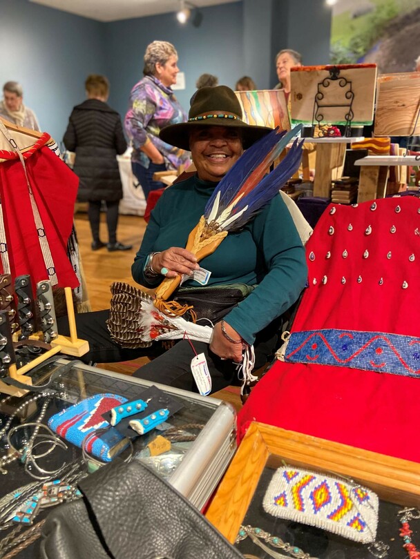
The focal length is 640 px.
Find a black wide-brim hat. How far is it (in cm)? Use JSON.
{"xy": [213, 116], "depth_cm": 180.6}
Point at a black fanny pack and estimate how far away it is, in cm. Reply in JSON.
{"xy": [212, 299], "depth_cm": 181.0}
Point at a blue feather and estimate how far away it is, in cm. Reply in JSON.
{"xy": [262, 183], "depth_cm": 182.6}
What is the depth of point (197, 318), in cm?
180.4
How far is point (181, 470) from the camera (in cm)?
121.7
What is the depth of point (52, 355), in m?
1.57
